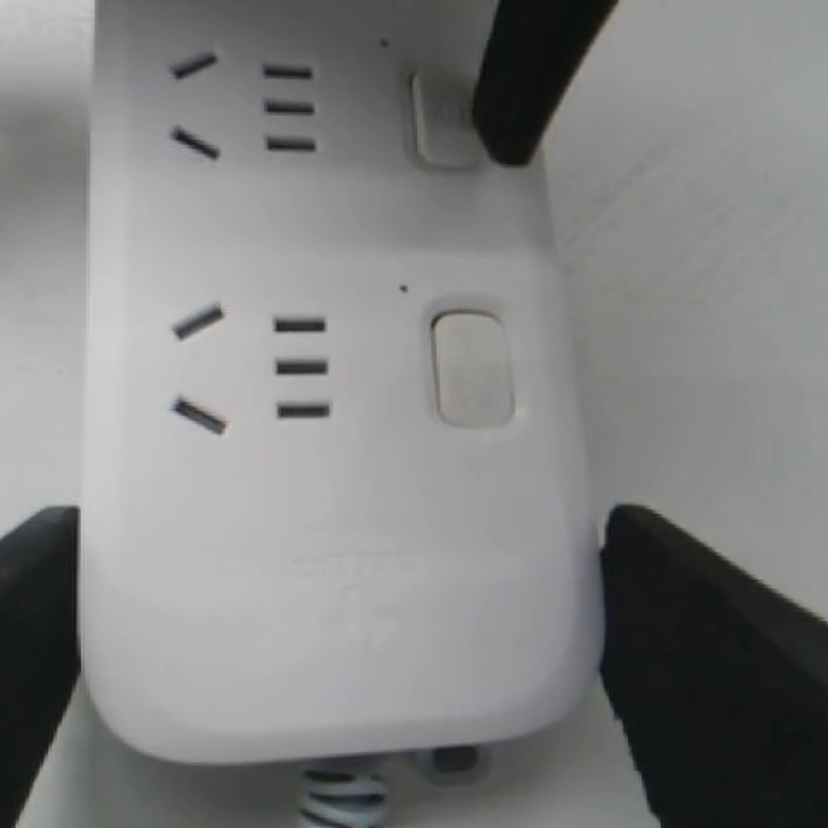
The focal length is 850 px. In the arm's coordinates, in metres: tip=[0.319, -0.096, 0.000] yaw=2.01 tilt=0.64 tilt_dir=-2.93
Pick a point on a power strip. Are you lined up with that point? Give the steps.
Power strip: at (340, 535)
Where the gripper would land if lowered vertically: (351, 602)
Gap right in the image ≈ -0.003 m
Gap up in the image ≈ 0.008 m
Image right, in the arm's axes = (cos(yaw), sin(yaw)) = (cos(2.01), sin(2.01)) = (-0.425, 0.905)
Image up, in the arm's axes = (-sin(yaw), cos(yaw)) = (-0.905, -0.425)
Move = gap right * image right + gap up * image up = -0.003 * (-0.425, 0.905) + 0.008 * (-0.905, -0.425) = (-0.006, -0.006) m
New position = tip + move = (0.319, -0.096) + (-0.006, -0.006) = (0.313, -0.102) m
Distance to move = sqrt((-0.006)^2 + (-0.006)^2) = 0.008 m
Lined up (within 0.02 m)? 0.008 < 0.02, so yes
